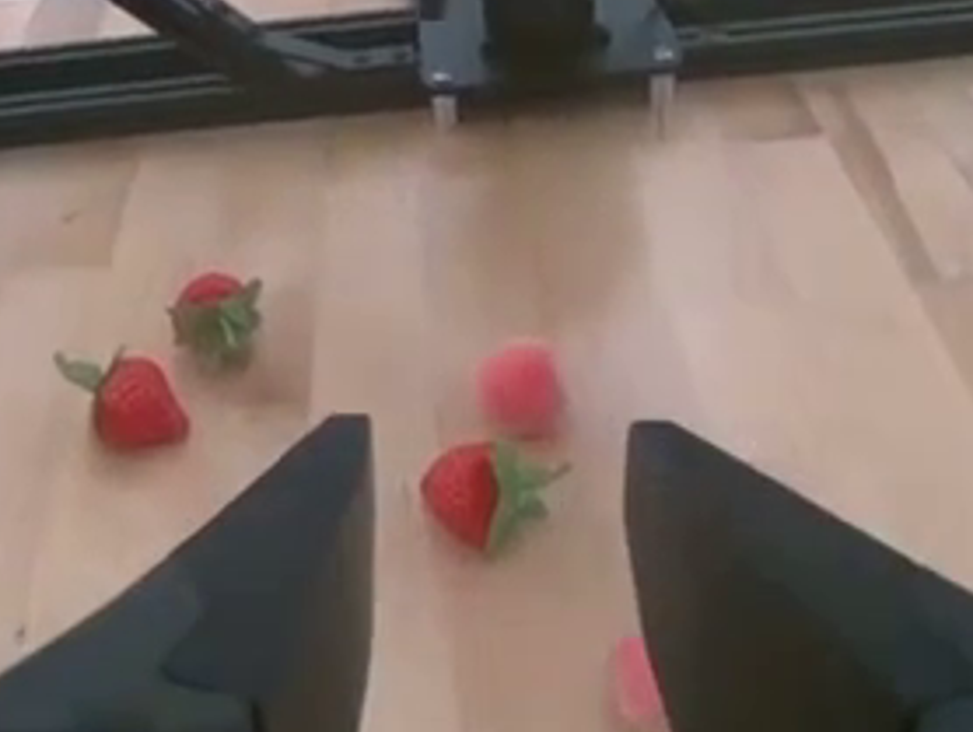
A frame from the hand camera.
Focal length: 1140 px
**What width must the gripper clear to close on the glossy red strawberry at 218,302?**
3.4 cm.

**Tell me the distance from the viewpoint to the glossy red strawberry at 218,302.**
43.6 cm.

